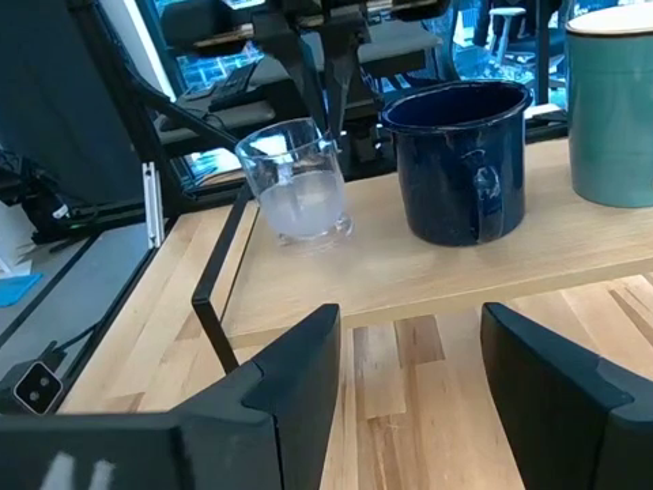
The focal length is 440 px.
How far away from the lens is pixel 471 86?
0.319m

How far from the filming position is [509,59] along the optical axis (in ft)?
10.928

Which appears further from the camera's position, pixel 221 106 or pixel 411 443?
pixel 221 106

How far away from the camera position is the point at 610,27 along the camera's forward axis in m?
0.246

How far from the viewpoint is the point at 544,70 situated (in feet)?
9.591

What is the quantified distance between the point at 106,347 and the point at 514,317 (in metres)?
0.571

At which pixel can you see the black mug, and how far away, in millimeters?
[459, 161], 261 millimeters

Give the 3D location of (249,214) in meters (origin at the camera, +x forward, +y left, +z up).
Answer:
(0.419, 0.070, 0.028)

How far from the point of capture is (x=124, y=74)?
0.727 m

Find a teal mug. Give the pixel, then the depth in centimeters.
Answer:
(645, 101), 24.6 centimeters

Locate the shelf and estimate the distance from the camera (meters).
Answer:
[502,266], 0.275 meters

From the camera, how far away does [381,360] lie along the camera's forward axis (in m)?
0.436

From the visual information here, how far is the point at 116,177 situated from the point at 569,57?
3.094m

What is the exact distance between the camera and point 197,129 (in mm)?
789

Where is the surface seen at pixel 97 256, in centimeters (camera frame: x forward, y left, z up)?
(85.8, 42.0, -2.1)

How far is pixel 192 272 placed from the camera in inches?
26.10

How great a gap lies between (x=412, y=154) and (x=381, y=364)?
23.3 centimetres

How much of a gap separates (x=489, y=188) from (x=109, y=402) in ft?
1.443

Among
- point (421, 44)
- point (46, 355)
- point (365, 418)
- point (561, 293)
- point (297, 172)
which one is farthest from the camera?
point (421, 44)

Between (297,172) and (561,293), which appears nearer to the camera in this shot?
(297,172)
